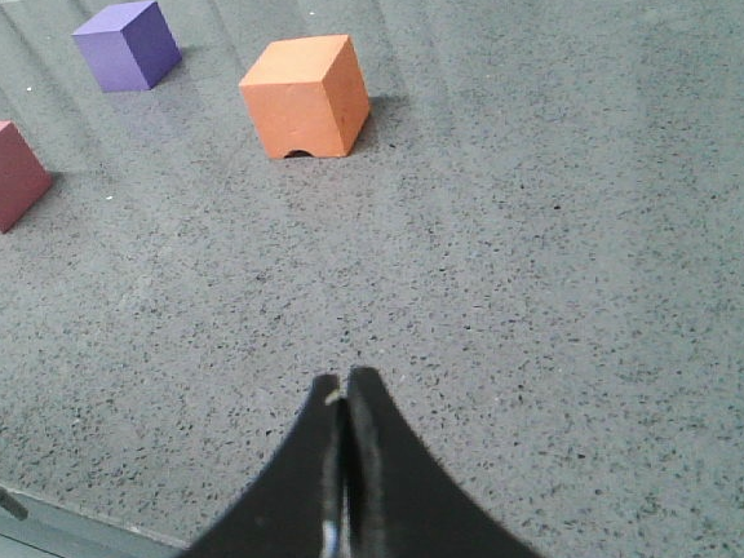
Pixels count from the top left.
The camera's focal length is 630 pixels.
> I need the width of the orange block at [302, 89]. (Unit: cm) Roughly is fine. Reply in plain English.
The breadth of the orange block at [302, 89] is about 9 cm.
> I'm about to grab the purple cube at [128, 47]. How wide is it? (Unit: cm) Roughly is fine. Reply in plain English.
The width across the purple cube at [128, 47] works out to 8 cm.
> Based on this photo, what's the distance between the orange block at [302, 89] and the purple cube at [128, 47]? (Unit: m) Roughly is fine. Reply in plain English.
Measured in 3D, the distance from the orange block at [302, 89] to the purple cube at [128, 47] is 0.25 m.
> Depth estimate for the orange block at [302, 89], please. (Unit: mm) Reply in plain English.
In camera coordinates, the orange block at [302, 89] has a depth of 405 mm.
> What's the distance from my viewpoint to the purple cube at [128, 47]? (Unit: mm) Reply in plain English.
The purple cube at [128, 47] is at a depth of 570 mm.
